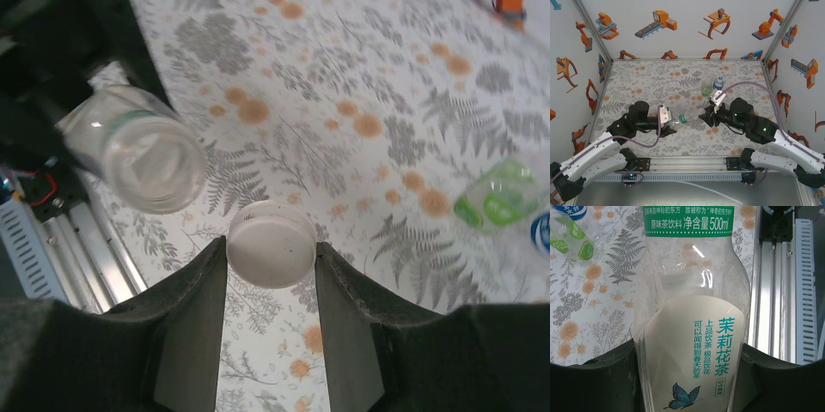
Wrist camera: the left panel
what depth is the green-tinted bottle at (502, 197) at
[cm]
The camera depth at the green-tinted bottle at (502, 197) is 35.5 centimeters.
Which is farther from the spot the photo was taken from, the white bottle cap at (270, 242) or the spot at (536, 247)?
Of the white bottle cap at (270, 242) and the spot at (536, 247), the more remote from the camera is the spot at (536, 247).
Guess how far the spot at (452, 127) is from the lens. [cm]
By my estimate, the spot at (452, 127) is 50.2 centimeters from the camera.
